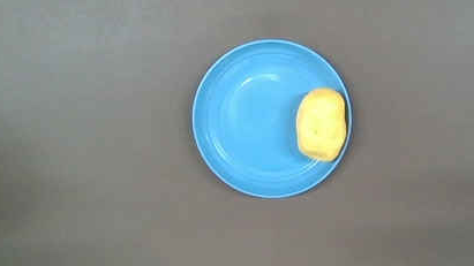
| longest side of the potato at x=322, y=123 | 90 mm |
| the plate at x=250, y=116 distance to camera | 579 mm |
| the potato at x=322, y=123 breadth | 61 mm |
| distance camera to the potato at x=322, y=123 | 532 mm |
